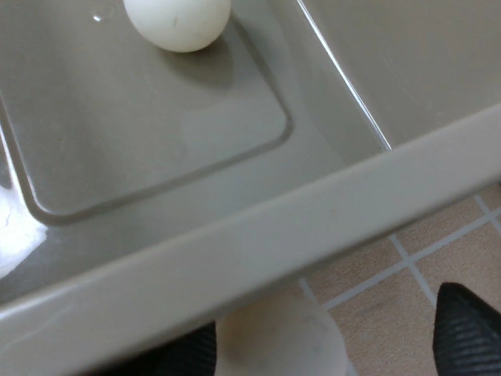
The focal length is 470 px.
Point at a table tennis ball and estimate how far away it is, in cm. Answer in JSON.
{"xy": [181, 25], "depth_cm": 17.4}
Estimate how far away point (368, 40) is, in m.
0.20
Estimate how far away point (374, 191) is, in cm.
8.1
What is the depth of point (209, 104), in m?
0.19
